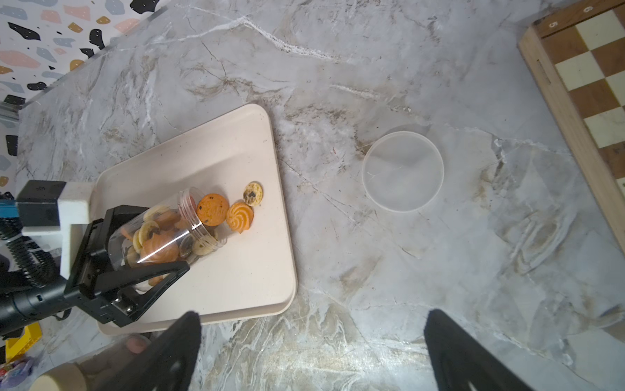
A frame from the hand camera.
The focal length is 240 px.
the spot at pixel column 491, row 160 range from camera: 237 millimeters
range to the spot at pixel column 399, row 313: 254 millimeters
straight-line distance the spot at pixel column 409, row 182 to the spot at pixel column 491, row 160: 80 millimeters
